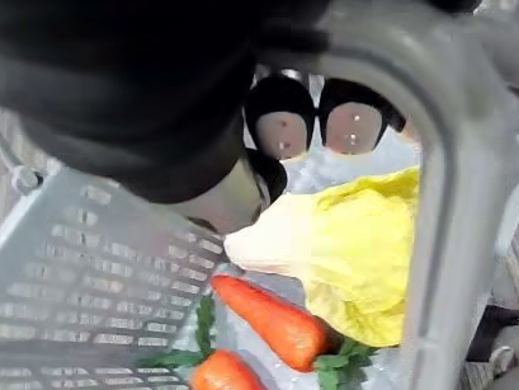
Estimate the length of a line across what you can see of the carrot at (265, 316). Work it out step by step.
Physical size ~ 13.0 cm
Endpoints: (211, 280), (321, 354)
Size in pixels = sqrt((321 - 211)**2 + (354 - 280)**2) = 133 px
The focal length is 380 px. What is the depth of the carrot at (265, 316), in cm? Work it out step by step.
Depth = focal length * physical size / size in pixels = 380 * 13.0 / 133 = 37.1 cm
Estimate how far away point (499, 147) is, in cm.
6.2
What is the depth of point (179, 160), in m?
0.074
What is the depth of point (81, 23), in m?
0.048
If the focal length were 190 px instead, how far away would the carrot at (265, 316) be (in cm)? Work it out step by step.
Depth = focal length * physical size / size in pixels = 190 * 13.0 / 133 = 18.6 cm
